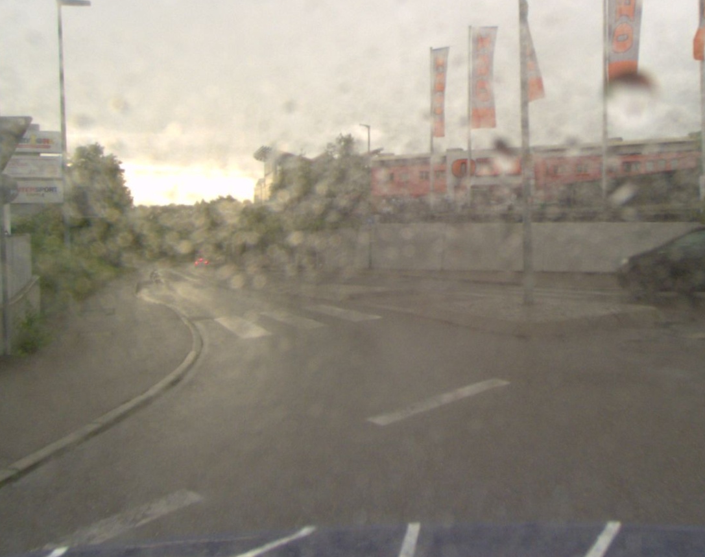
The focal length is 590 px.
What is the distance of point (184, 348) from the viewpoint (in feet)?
32.6

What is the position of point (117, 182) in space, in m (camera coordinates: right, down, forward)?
(-26.29, -11.19, 70.01)

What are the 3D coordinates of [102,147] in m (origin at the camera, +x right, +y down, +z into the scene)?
(-27.60, -15.00, 68.94)

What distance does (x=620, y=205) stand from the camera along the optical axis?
17.8m

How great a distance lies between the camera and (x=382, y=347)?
28.2 ft

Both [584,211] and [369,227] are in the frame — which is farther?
[369,227]

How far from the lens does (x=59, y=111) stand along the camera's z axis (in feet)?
51.0

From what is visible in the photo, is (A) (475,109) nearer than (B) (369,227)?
Yes

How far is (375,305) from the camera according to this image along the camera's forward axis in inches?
545

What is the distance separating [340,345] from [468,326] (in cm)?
200

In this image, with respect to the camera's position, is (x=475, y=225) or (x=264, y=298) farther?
(x=475, y=225)

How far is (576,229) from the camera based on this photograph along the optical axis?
1890 centimetres

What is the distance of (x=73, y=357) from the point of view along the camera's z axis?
9.33 meters

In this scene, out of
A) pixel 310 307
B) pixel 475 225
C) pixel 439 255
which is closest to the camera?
pixel 310 307

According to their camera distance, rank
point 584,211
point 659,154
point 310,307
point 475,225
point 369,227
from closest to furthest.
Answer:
point 310,307
point 584,211
point 475,225
point 369,227
point 659,154

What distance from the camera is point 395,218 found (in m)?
33.1

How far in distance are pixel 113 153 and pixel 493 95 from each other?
55324 mm

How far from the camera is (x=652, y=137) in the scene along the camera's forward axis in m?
73.1

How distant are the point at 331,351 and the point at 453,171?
59.9m

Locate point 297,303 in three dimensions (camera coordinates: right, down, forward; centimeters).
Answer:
(-142, 65, 1673)

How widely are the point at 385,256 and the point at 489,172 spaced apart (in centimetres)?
3558

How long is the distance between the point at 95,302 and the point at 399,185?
54859 mm

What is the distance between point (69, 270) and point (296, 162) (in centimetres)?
4258
